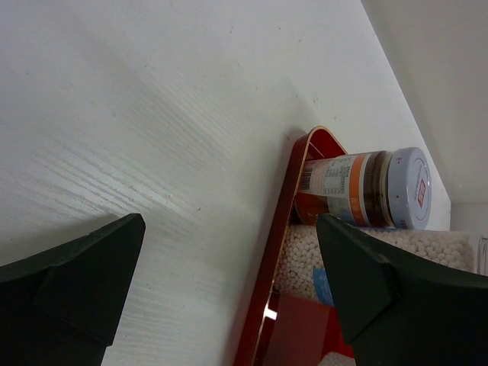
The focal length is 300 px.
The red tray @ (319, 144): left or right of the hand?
right
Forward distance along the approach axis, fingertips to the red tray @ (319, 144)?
12.9 centimeters
